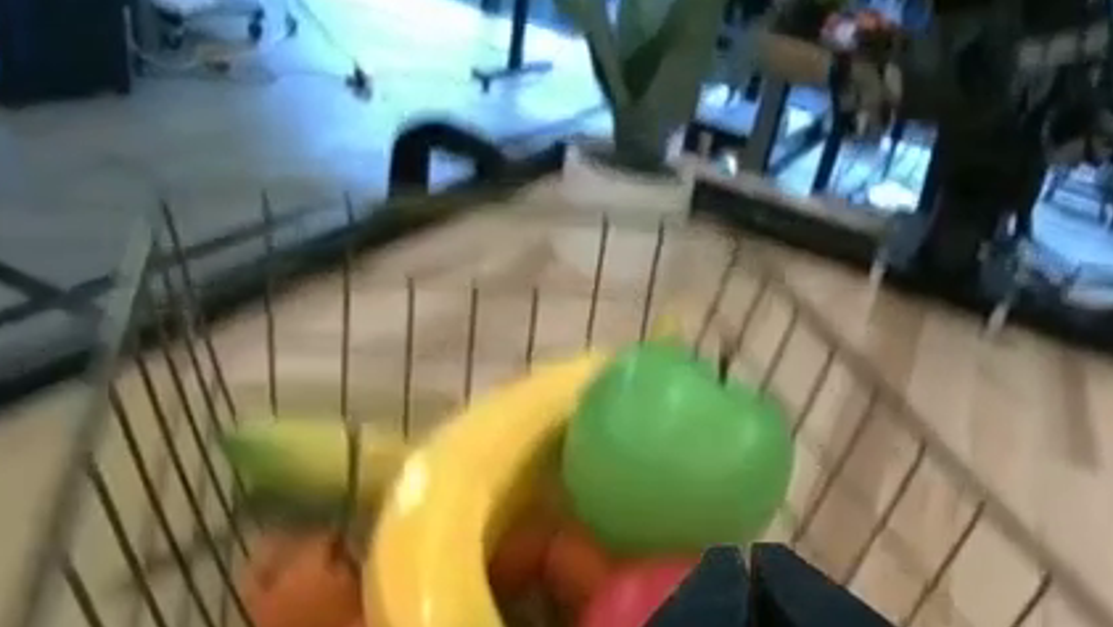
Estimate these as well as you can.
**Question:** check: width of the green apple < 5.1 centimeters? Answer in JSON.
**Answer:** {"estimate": false}

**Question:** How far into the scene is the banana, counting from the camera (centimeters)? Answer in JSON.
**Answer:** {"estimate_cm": 24.7}

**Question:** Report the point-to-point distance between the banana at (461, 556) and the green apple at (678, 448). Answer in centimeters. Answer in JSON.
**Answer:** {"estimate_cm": 7.5}

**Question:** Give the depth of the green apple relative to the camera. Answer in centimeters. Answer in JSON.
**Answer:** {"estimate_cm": 27.3}

